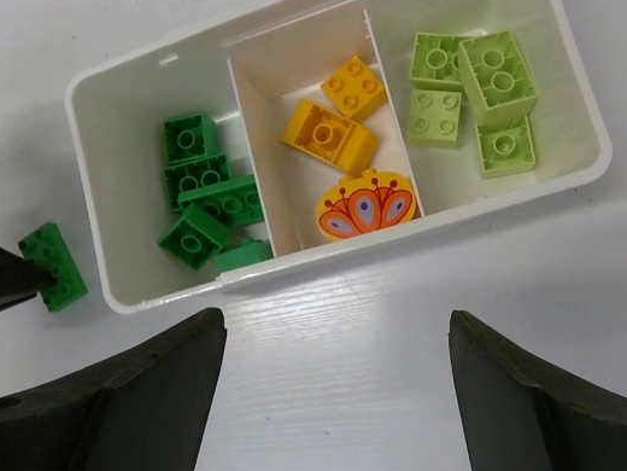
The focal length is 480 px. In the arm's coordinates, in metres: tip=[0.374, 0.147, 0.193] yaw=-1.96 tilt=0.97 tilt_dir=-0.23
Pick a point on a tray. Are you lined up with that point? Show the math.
Tray: pixel (119, 118)
Spot straight below the gripper: (401, 308)
Error right in the image ≈ -0.173 m
Error up in the image ≈ 0.121 m
Image right, in the arm's axes = (cos(yaw), sin(yaw)) = (cos(-1.96), sin(-1.96)) = (-0.379, -0.925)
Image up, in the arm's axes = (-sin(yaw), cos(yaw)) = (0.925, -0.379)
Move = error right · image right + error up · image up = -0.173 · (-0.379, -0.925) + 0.121 · (0.925, -0.379) = (0.177, 0.114) m
Goal = tip + move = (0.374, 0.147) + (0.177, 0.114) = (0.551, 0.261) m
Distance to move = √(0.177² + 0.114²) = 0.211 m
Lined up (within 0.02 m)? 0.211 ≥ 0.02, so no
